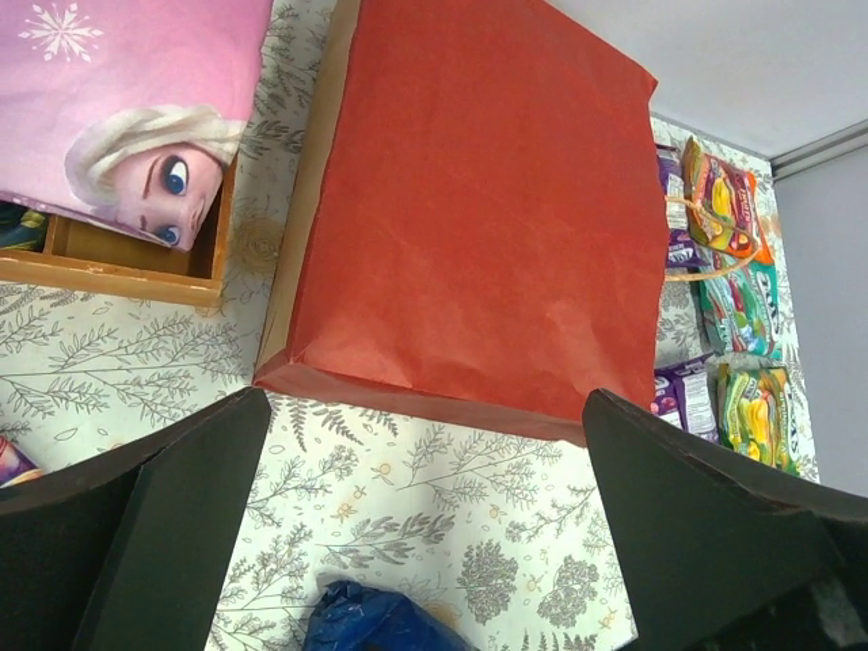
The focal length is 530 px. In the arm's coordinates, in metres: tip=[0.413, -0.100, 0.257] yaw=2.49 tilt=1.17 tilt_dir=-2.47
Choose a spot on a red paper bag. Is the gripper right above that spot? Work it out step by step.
Red paper bag: pixel (468, 278)
Spot straight below the gripper: (246, 431)
Offset right in the picture: about 0.093 m
Offset up in the picture: about 0.085 m
Picture right, in the arm's axes = (cos(yaw), sin(yaw)) = (cos(2.49), sin(2.49)) = (-0.795, 0.606)
Picture up, in the arm's axes = (-sin(yaw), cos(yaw)) = (-0.606, -0.795)
Move = offset right * picture right + offset up * picture up = 0.093 * (-0.795, 0.606) + 0.085 * (-0.606, -0.795) = (-0.125, -0.011) m
Goal = tip + move = (0.413, -0.100) + (-0.125, -0.011) = (0.288, -0.111) m
Length of the move = sqrt((-0.125)^2 + (-0.011)^2) = 0.125 m
Lined up (within 0.02 m)? 0.125 >= 0.02, so no
